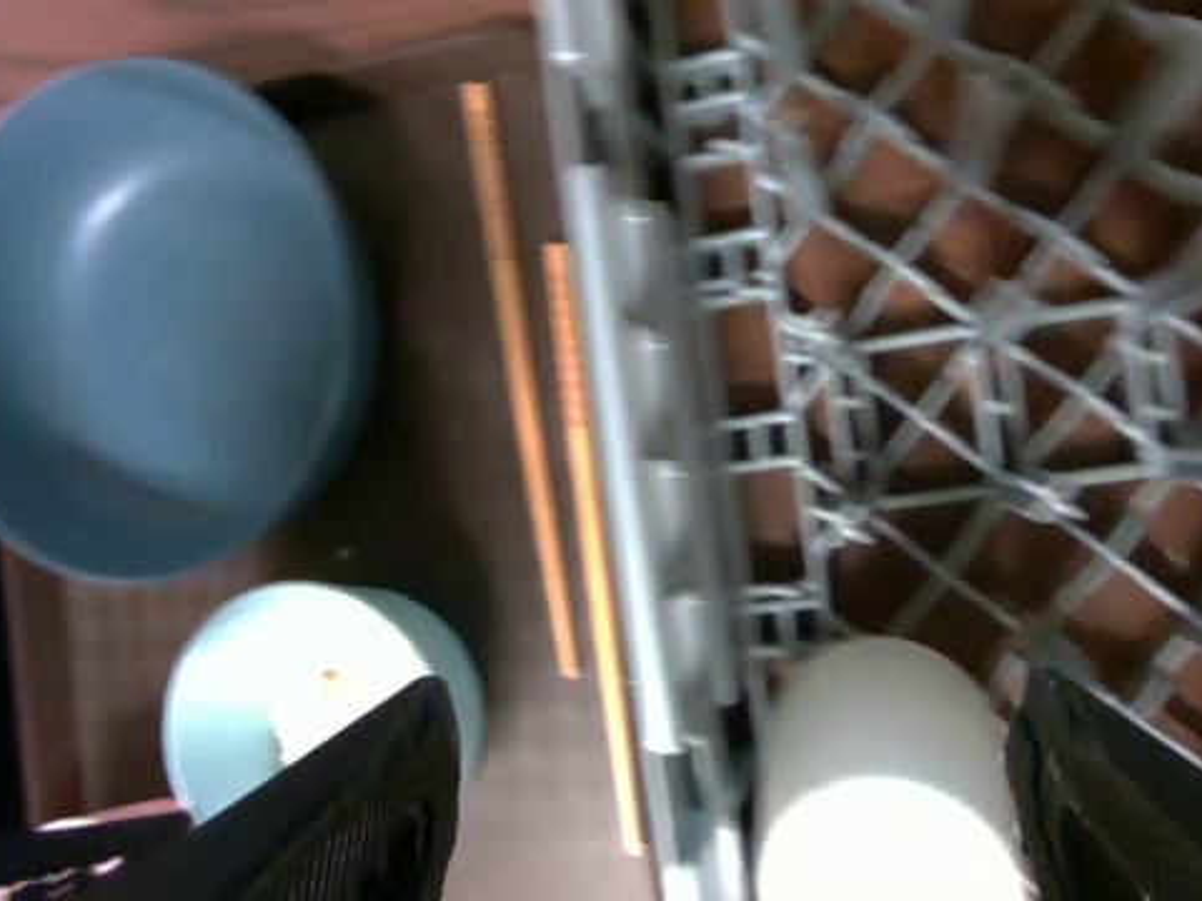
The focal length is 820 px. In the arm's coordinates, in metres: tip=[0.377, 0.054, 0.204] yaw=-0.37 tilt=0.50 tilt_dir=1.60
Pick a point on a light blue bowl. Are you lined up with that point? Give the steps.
Light blue bowl: at (281, 626)
Where the gripper would land: (840, 557)
Offset right in the picture ~ -0.227 m
Offset up in the picture ~ -0.034 m
Picture right, in the arm's axes = (cos(yaw), sin(yaw)) = (cos(-0.37), sin(-0.37)) = (0.932, -0.362)
Picture up, in the arm's axes = (-sin(yaw), cos(yaw)) = (0.362, 0.932)
Move = offset right * picture right + offset up * picture up = -0.227 * (0.932, -0.362) + (-0.034) * (0.362, 0.932) = (-0.224, 0.050) m
Target = tip + move = (0.377, 0.054) + (-0.224, 0.050) = (0.153, 0.104) m
Distance to move = sqrt((-0.224)**2 + 0.050**2) = 0.230 m
Lined up (within 0.02 m)? 0.230 >= 0.02, so no
